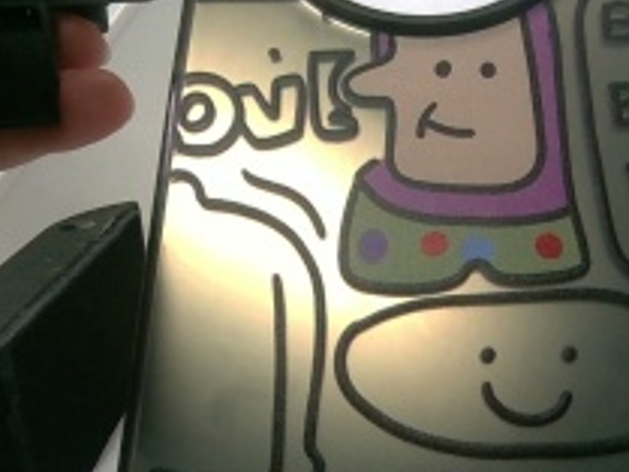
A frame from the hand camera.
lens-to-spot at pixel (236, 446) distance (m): 0.082
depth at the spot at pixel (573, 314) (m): 0.081
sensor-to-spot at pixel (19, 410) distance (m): 0.069
